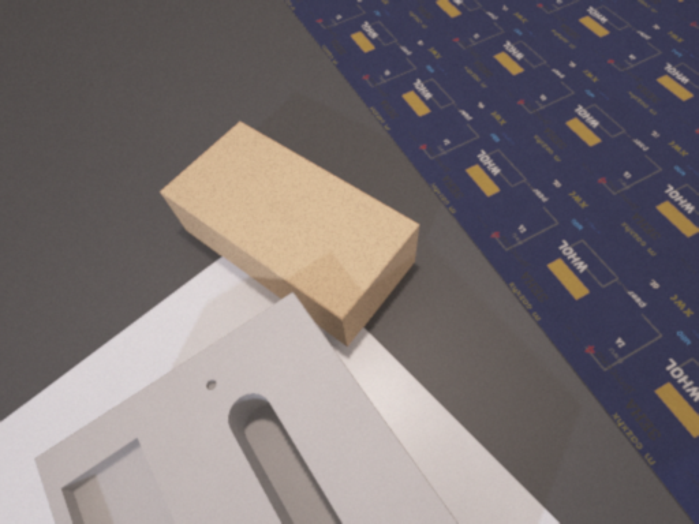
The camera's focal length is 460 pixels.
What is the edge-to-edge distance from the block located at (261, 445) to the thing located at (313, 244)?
0.9 centimeters
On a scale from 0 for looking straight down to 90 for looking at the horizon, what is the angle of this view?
29°
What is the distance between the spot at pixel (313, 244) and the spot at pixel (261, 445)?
11.0 centimeters
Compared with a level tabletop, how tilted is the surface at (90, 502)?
0°
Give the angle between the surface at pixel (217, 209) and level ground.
0°
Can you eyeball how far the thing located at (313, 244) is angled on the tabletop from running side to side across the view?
38°
